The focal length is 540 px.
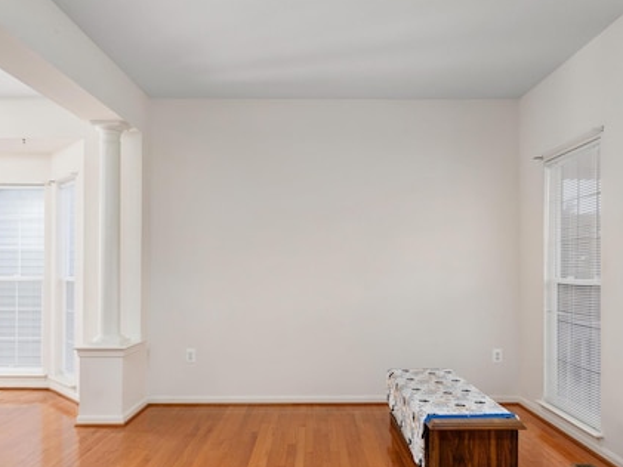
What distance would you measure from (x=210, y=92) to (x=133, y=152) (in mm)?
909

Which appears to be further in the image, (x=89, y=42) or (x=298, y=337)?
(x=298, y=337)

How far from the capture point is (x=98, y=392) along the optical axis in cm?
442

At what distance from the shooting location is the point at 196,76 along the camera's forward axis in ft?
15.4

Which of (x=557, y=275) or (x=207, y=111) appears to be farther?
(x=207, y=111)

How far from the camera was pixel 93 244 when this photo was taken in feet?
16.7

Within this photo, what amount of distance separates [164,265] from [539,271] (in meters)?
3.46

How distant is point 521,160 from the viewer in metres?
5.23

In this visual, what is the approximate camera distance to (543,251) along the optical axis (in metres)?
4.66

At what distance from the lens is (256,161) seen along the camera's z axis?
5.28 m

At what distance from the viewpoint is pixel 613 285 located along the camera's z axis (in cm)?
357

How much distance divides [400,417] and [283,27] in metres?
2.86

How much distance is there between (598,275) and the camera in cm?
386

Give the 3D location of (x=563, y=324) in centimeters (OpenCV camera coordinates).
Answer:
(208, 75, 437)

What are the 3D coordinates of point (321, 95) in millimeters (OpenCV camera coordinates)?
(100, -1293, 5182)

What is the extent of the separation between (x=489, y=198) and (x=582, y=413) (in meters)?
2.14

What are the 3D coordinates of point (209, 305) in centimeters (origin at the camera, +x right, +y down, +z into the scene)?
(-98, 70, 516)

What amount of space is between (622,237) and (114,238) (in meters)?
3.93

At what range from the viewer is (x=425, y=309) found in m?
5.15

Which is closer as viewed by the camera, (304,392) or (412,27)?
(412,27)

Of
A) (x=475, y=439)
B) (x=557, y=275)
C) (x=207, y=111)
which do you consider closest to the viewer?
(x=475, y=439)

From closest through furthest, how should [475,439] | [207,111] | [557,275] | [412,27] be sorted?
[475,439], [412,27], [557,275], [207,111]

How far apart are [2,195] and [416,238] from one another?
4.48m
